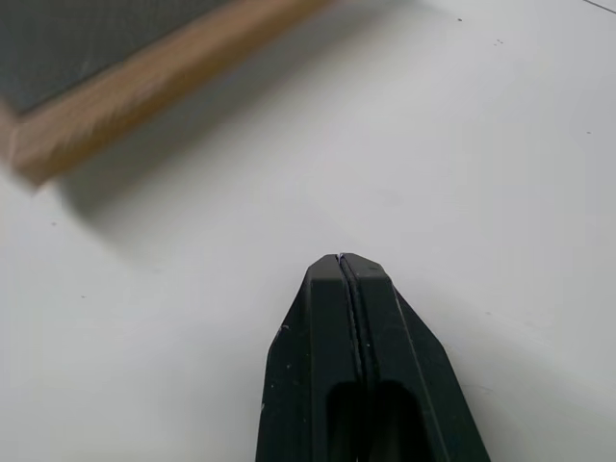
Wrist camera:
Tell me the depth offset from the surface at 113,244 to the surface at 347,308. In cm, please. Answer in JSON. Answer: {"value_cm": -4}
